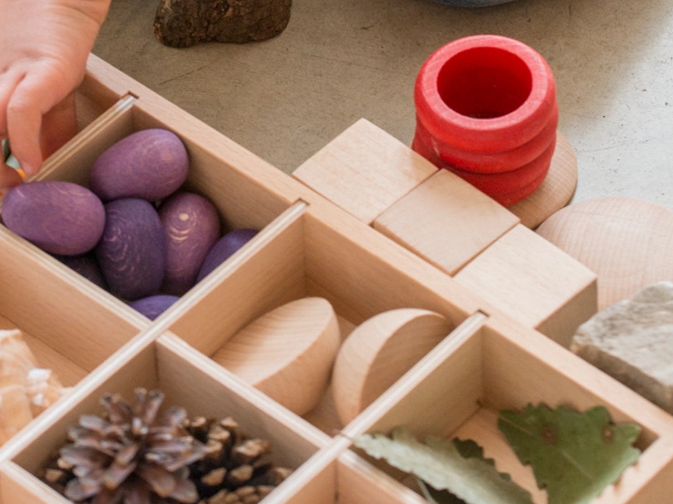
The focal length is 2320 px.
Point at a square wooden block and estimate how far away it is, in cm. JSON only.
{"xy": [447, 221], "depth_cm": 79.6}
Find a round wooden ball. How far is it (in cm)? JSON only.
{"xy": [628, 245], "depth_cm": 84.4}
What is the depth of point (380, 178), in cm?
81.1
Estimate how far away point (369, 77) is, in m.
0.938
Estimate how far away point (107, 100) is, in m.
0.830
